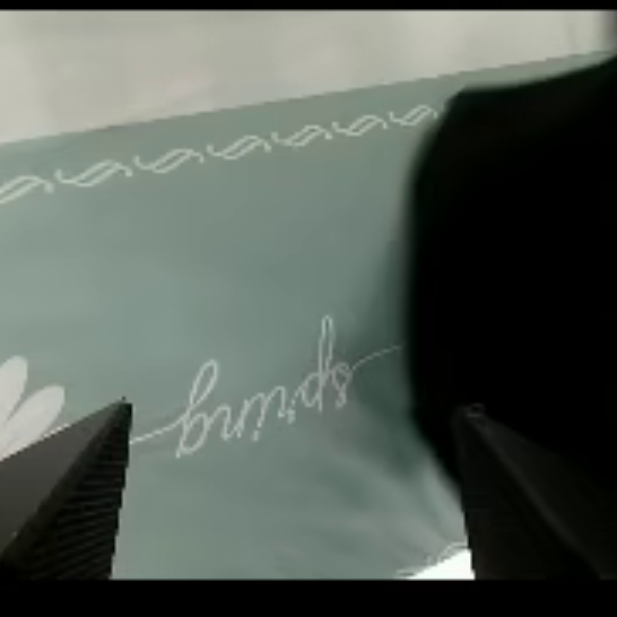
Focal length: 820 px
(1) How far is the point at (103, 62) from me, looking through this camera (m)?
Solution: 0.348 metres from the camera.
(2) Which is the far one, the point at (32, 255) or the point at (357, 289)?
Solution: Farther: the point at (357, 289)
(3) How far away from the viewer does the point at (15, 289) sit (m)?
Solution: I'd estimate 0.326 metres.
